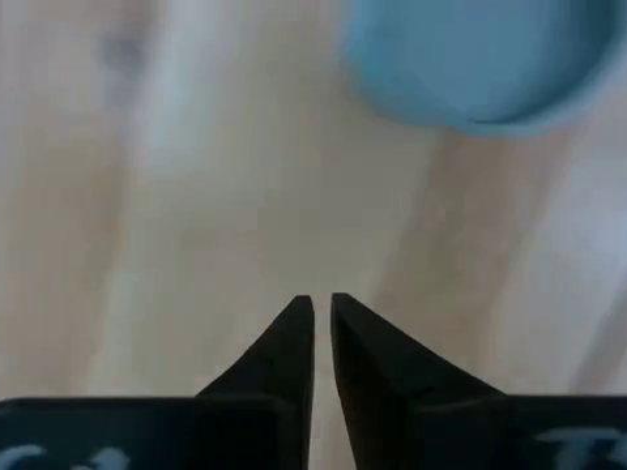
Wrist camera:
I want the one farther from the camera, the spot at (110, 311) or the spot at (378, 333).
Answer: spot at (110, 311)
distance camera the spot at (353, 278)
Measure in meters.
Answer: 0.151
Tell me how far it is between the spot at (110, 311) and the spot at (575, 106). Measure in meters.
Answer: 0.170
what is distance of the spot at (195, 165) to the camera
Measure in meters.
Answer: 0.130
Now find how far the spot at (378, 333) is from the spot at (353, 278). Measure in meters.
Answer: 0.069
